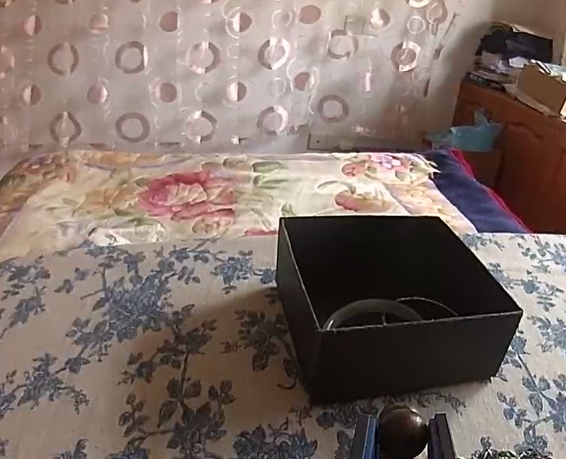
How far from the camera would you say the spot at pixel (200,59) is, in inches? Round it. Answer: 77 inches
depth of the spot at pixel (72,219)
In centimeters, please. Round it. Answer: 105 centimeters
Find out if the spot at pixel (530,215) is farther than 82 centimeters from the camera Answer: yes
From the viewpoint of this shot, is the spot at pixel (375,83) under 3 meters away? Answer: yes
